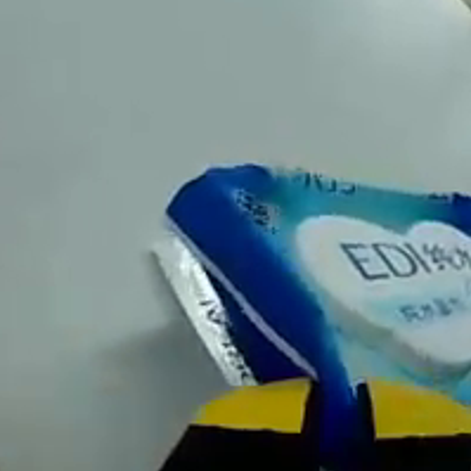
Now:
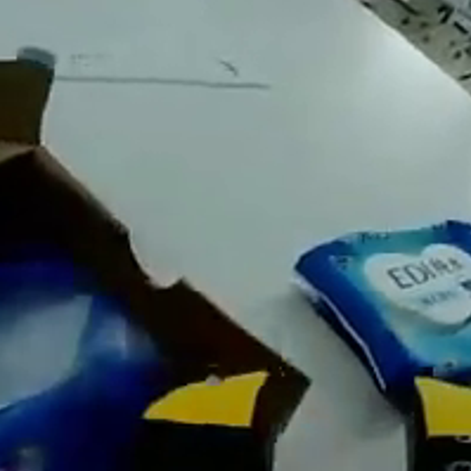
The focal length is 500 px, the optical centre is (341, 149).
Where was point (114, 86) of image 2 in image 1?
out of view
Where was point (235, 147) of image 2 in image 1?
[128, 40]
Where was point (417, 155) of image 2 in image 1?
[385, 69]
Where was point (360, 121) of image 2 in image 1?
[317, 19]
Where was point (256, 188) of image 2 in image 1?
[140, 97]
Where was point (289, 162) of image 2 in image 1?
[200, 63]
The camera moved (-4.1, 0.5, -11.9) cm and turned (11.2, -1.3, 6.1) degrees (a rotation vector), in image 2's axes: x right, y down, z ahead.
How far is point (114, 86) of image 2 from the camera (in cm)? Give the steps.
Match in image 1: out of view, so can't triangulate
Estimated depth ≈ 40.5 cm
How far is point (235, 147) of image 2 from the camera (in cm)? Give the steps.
Match in image 1: (128, 40)
Lens distortion: too large to triangulate
Estimated depth ≈ 41.5 cm
